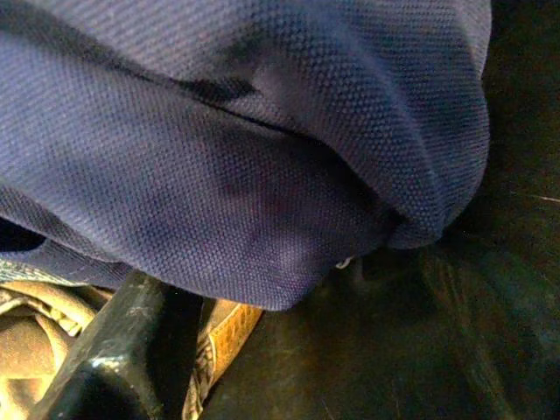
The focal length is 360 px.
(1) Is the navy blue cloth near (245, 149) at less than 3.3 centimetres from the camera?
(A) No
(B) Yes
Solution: (A)
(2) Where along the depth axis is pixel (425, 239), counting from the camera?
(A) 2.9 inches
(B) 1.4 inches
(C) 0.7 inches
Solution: (A)
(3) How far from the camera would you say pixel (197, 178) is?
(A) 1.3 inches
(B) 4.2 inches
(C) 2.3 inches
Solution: (C)
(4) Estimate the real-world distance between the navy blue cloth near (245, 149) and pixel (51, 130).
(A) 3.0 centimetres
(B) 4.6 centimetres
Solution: (A)
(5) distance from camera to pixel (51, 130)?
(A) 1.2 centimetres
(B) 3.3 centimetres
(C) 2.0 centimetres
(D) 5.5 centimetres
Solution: (D)
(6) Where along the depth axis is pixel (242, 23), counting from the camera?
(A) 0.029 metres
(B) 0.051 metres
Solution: (B)
